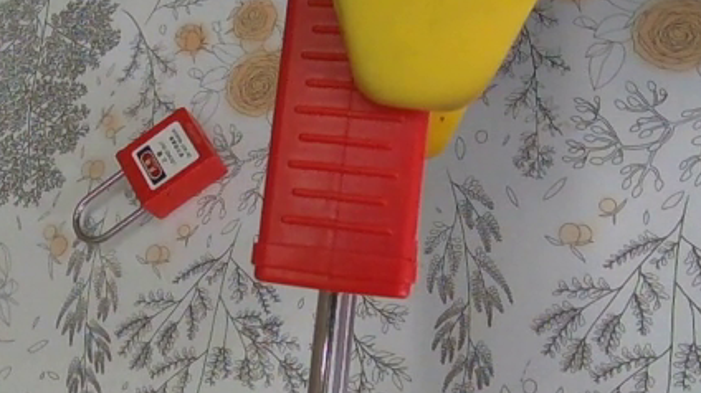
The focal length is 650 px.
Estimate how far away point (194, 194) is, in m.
0.338
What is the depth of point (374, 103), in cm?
8.0
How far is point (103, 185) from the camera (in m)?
0.349
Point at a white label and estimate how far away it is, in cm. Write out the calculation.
Location: (171, 151)
Endpoints: (141, 172), (188, 138)
Size in pixels = √((188 − 141)² + (172 − 138)²) = 58 px
Real size ≈ 3.0 cm
Depth = focal length × real size / size in pixels = 650 × 3.0 / 58 = 33.6 cm
